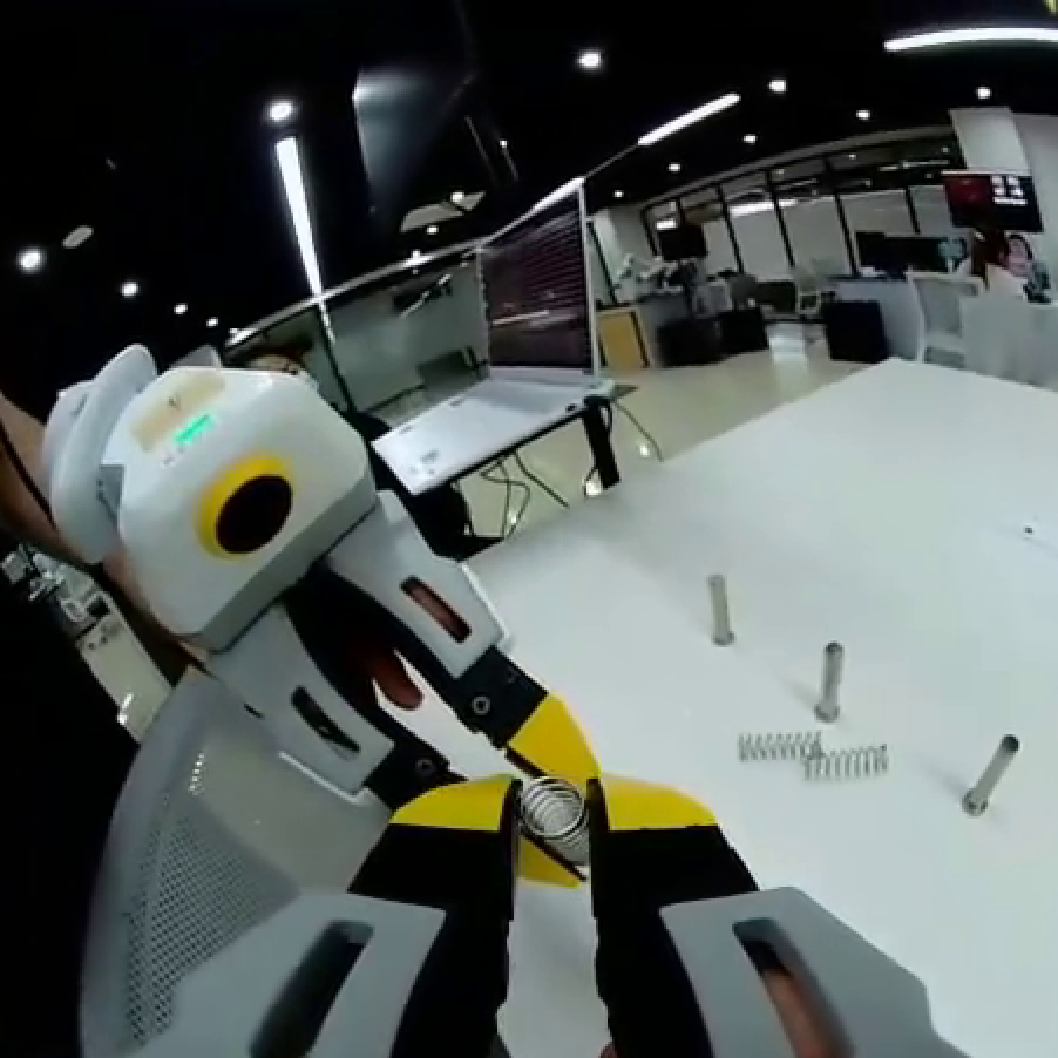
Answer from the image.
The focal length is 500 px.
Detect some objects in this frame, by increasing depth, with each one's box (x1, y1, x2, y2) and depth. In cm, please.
- metal bolt: [814, 643, 845, 723], 26.4 cm
- laptop: [375, 185, 612, 495], 61.8 cm
- wall-mounted monitor: [657, 225, 708, 263], 455.9 cm

